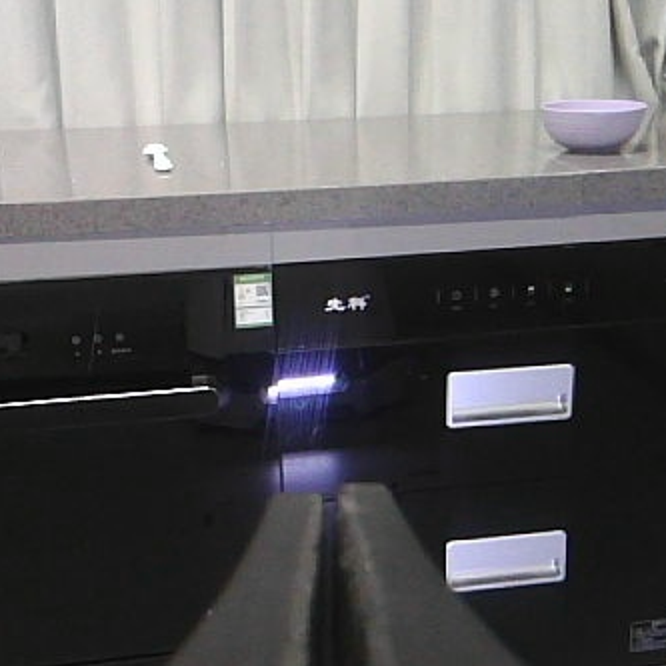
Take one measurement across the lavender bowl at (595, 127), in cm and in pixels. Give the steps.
Real size ~ 11.4 cm
Endpoints: (545, 127), (639, 127)
Apparent size = 639 - 545 = 94 px
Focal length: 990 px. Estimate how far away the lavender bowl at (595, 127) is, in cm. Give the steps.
Distance from the camera = focal length * real size / apparent size = 990 * 11.4 / 94 = 120.1 cm
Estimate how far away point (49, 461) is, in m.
1.151
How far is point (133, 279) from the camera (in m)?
1.115
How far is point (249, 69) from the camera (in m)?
1.625
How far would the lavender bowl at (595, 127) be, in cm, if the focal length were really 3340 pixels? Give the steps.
Distance from the camera = focal length * real size / apparent size = 3340 * 11.4 / 94 = 405.1 cm
